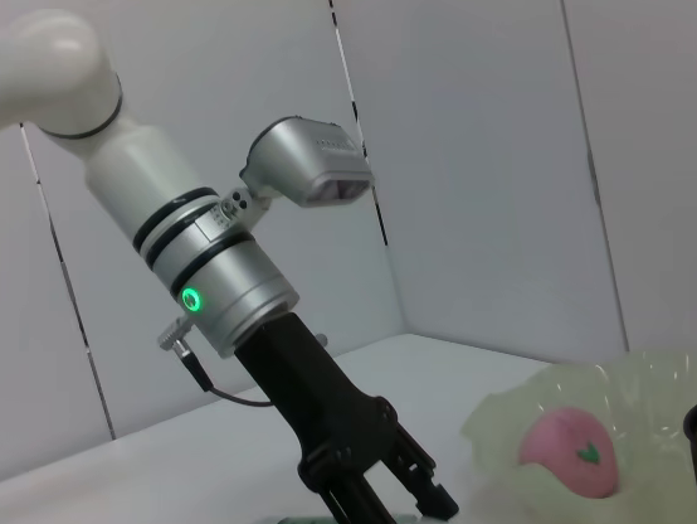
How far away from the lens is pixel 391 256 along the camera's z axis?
1.056 meters

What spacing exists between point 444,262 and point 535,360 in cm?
17.8

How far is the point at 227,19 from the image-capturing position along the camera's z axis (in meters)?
0.949

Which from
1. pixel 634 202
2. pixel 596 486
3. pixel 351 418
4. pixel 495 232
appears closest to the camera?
pixel 351 418

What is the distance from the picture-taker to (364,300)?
105.3 cm

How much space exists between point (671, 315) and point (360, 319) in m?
0.478

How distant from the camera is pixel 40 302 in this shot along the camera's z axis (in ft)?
2.880

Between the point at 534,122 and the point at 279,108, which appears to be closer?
the point at 534,122

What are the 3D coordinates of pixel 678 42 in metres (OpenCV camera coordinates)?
(0.247, -0.165, 0.571)

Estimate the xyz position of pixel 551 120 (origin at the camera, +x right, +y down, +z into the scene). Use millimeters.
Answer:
(190, -133, 711)

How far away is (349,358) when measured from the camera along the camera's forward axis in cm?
100.8

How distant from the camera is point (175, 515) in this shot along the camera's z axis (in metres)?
0.655

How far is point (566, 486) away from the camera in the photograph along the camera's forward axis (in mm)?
480

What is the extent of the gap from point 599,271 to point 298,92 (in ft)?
1.552

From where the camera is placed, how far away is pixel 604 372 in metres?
0.608

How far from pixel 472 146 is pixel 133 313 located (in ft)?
1.459

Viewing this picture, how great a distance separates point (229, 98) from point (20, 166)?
25.6cm

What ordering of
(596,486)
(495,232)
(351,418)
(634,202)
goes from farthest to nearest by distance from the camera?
(495,232), (634,202), (596,486), (351,418)

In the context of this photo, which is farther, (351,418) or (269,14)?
(269,14)

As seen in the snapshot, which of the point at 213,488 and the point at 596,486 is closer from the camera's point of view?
the point at 596,486

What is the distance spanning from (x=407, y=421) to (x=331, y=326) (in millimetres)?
310

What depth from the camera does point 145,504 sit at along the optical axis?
69.3 cm

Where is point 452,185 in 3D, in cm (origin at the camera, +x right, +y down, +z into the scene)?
(12.1, -8.9, 88.4)
